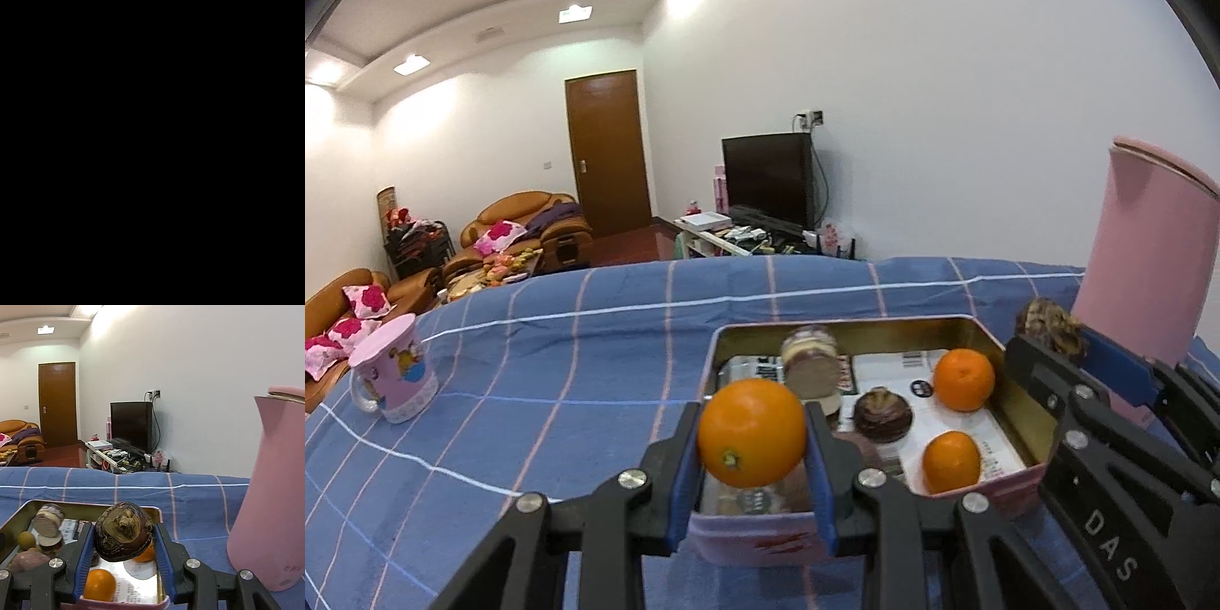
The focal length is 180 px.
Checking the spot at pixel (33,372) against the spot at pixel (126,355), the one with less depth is the spot at pixel (126,355).
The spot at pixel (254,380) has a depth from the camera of 0.9 meters.
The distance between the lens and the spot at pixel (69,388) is 3.8 meters.
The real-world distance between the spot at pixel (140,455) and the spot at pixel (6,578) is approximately 1.5 meters.
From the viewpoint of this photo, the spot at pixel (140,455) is 1.6 meters away.
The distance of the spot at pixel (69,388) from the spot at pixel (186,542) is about 4.5 meters.
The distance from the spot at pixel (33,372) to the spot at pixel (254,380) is 4.3 meters.
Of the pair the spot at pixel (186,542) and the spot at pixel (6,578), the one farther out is the spot at pixel (186,542).
